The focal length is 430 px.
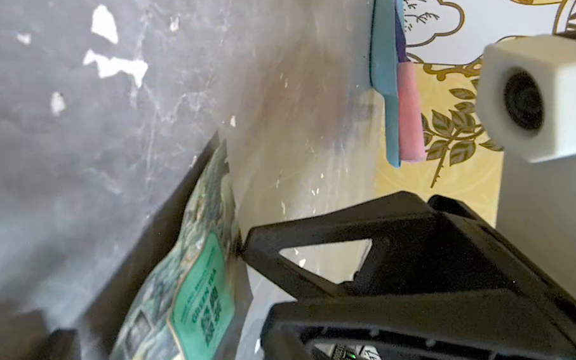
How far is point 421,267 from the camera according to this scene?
207mm

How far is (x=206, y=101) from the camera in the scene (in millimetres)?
142

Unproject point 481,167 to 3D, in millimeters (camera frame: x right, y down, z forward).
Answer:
(263, -24, 724)

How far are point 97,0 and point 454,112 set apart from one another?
0.686 meters

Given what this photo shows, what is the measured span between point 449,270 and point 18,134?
16.9cm

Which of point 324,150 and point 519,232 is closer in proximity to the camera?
point 519,232

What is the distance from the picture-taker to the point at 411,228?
198mm

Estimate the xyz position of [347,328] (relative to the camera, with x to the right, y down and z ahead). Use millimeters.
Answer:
(16, 42, 151)

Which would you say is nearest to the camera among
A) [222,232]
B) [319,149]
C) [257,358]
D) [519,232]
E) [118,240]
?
[118,240]

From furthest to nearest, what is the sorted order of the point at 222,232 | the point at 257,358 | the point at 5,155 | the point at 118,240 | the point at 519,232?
1. the point at 257,358
2. the point at 519,232
3. the point at 222,232
4. the point at 118,240
5. the point at 5,155

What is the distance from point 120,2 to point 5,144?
0.142 ft

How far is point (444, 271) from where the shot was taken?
7.79 inches

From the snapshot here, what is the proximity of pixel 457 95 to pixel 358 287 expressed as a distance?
0.557 m

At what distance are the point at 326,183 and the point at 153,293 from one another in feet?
0.795

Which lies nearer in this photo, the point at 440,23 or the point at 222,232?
the point at 222,232

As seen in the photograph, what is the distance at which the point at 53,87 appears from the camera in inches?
3.02

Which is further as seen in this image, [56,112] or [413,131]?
[413,131]

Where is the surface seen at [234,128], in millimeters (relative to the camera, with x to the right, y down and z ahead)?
(-21, -19, 170)

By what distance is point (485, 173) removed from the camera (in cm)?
72.5

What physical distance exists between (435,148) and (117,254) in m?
0.678

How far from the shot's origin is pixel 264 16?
0.180m

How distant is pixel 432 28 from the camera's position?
68.5 cm

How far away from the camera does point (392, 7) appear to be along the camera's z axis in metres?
0.462
